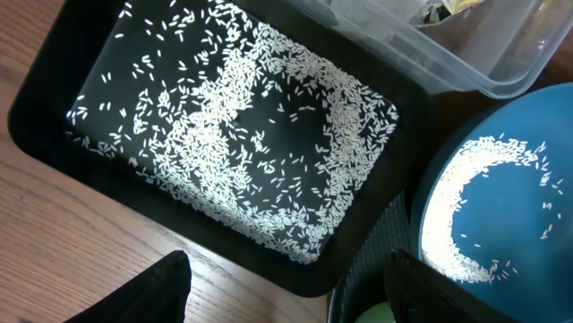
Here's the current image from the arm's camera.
### From the middle of the image, which direction, right or left, should a sideways sweep go so that it reaches the border having never met the shallow black tray at [81, 31]?
Right.

### Would a gripper nudging the shallow black tray at [81, 31] straight to the image's closest side edge push it right or left?
Left.

